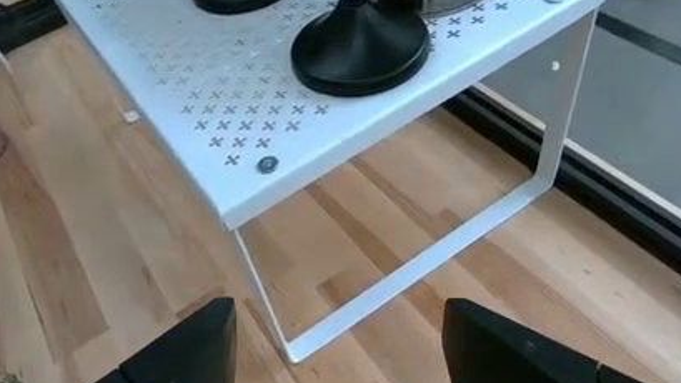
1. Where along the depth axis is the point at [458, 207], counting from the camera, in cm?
The point at [458, 207] sits about 40.2 cm away.
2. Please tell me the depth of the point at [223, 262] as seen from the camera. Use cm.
39.4 cm or so.
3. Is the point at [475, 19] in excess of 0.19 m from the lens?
Yes
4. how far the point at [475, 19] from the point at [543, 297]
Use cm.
I get 17.7 cm.
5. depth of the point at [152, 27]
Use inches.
12.7 in.
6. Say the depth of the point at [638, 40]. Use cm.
187.7 cm.
